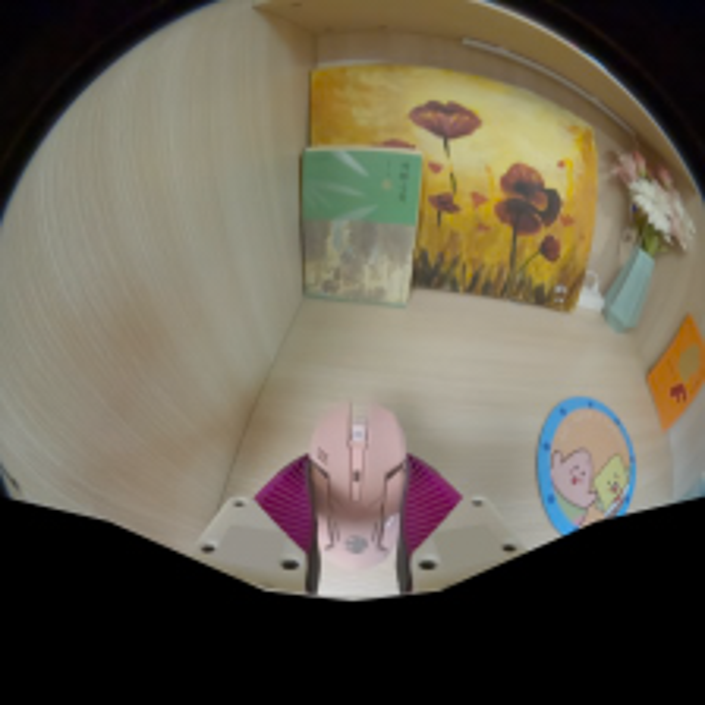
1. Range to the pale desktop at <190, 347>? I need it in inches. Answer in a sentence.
The pale desktop at <190, 347> appears at a camera distance of 7.4 inches.
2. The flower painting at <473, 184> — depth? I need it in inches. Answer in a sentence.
The range from the camera to the flower painting at <473, 184> is 12.8 inches.
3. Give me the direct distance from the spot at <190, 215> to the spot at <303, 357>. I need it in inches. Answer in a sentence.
Measured point to point, the spot at <190, 215> and the spot at <303, 357> are 9.3 inches apart.
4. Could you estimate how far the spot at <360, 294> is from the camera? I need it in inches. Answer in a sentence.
The range from the camera to the spot at <360, 294> is 16.6 inches.
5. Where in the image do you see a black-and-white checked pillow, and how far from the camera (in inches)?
I can't answer that: there isn't a black-and-white checked pillow in the photo.
